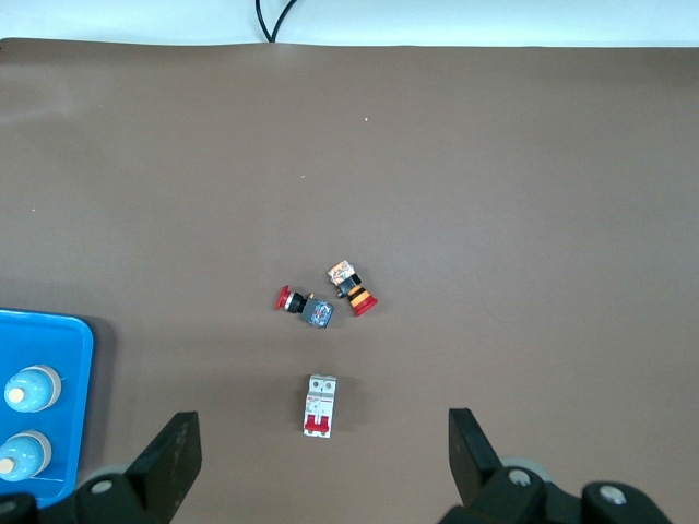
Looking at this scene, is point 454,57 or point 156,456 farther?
point 454,57

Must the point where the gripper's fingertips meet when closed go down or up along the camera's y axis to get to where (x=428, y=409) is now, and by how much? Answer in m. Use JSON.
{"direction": "down", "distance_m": 0.152}

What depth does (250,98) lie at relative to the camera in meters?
0.635

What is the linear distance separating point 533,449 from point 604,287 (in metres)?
0.258

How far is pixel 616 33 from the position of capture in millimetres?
634

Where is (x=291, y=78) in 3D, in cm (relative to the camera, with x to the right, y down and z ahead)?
(-9.2, -28.1, 63.6)

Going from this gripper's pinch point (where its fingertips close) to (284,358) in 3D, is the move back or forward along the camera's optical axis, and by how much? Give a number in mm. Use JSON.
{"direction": "forward", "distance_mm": 451}

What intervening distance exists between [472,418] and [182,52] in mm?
692

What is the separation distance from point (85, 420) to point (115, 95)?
0.487 m

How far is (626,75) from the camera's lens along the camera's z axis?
0.634 m

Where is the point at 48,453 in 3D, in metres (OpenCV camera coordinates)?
(-0.436, 0.273, 0.601)

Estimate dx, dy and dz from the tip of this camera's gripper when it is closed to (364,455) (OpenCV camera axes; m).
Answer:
(0.029, 0.218, 0.444)

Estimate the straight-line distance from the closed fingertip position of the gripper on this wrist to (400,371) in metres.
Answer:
0.467

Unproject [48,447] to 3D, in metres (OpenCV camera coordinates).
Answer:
(-0.437, 0.265, 0.603)

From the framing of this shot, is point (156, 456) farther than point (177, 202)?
No

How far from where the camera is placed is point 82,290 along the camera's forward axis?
2.038 feet

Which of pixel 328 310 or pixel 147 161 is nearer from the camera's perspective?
pixel 328 310

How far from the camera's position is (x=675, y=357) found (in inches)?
24.13

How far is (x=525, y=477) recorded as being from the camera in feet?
0.337

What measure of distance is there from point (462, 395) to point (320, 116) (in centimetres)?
46.2

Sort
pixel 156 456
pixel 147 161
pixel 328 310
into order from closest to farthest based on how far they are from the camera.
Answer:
pixel 156 456, pixel 328 310, pixel 147 161

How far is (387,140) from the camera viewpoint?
630 mm

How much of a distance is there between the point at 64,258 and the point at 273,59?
1.416ft

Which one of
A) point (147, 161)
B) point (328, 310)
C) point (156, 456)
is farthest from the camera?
point (147, 161)

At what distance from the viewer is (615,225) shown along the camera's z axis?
623 mm

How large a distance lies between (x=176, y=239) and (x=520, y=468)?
1.985 feet

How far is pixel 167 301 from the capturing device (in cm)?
62.0
